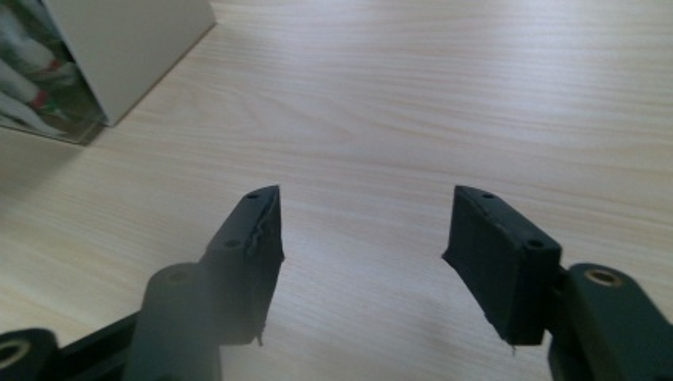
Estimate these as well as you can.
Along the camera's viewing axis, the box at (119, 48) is eight inches out.
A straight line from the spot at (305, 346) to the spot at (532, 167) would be five inches long.
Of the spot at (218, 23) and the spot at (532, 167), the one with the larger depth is the spot at (218, 23).
